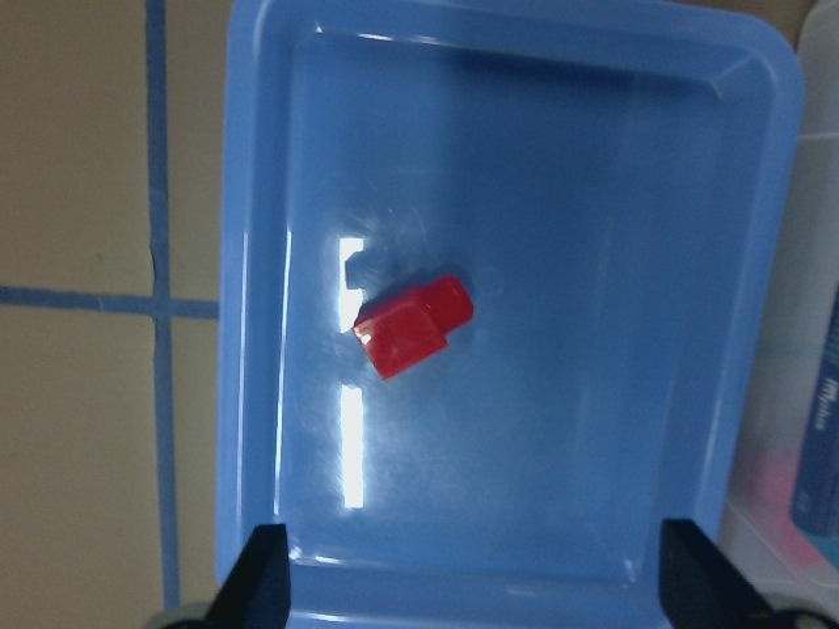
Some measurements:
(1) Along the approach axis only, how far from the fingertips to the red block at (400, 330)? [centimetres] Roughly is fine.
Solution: 14 cm
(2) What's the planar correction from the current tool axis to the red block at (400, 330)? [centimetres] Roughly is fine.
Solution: left by 2 cm and up by 4 cm
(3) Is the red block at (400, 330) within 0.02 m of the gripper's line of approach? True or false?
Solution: false
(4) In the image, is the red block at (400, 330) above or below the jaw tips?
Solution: above
